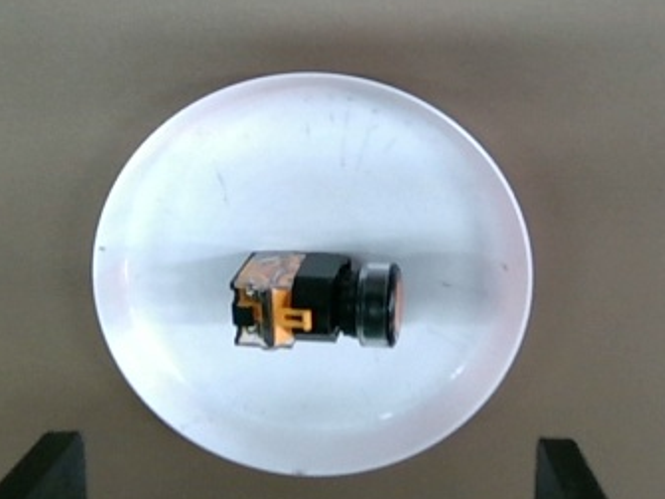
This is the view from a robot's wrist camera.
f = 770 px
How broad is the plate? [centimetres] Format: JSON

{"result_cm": 18.5}

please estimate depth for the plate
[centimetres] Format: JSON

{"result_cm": 32.6}

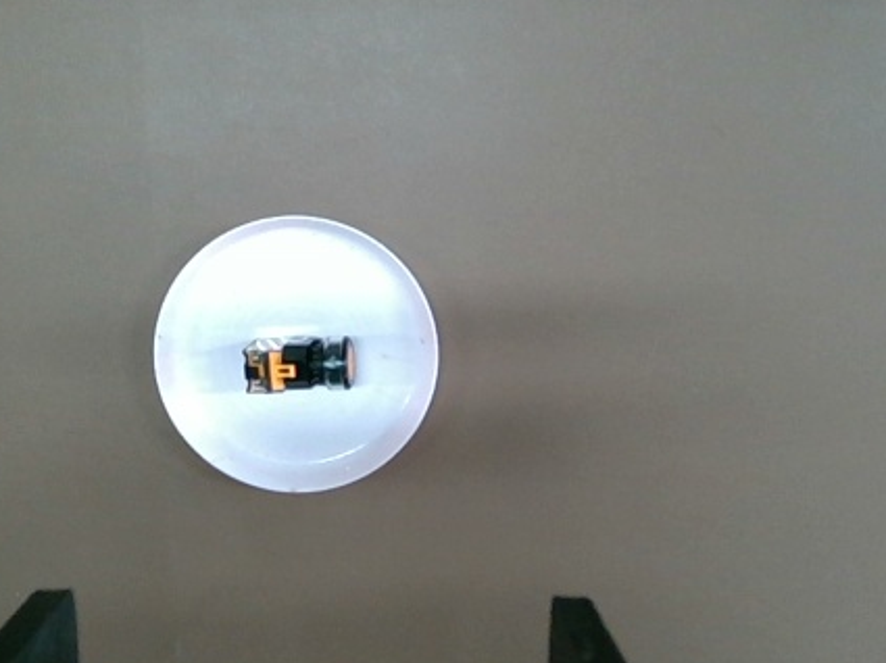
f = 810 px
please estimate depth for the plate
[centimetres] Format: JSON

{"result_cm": 53.1}

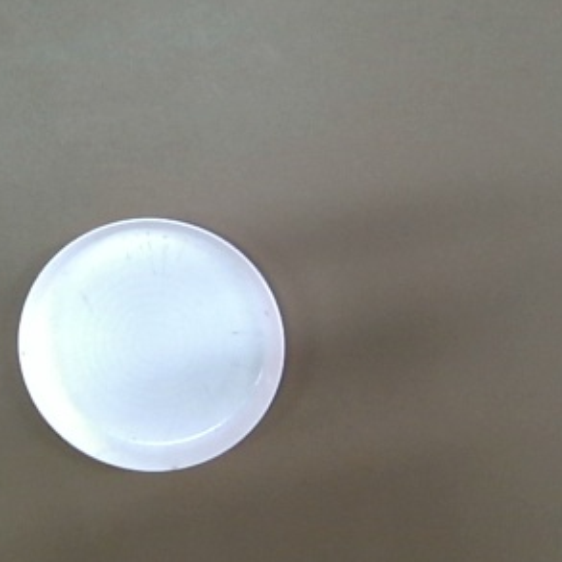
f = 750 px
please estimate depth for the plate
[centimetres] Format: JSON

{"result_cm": 53.5}

